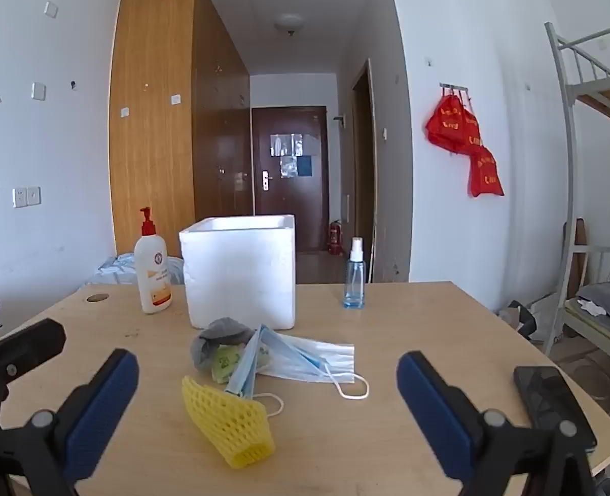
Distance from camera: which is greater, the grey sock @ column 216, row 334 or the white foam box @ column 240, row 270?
white foam box
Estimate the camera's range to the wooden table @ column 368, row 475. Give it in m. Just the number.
0.202
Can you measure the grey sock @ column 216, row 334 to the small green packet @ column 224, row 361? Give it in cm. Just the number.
3.6
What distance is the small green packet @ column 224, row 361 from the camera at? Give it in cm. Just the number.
35.3
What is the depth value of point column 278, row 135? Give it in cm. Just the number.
403.8
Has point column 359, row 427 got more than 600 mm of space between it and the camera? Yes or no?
no
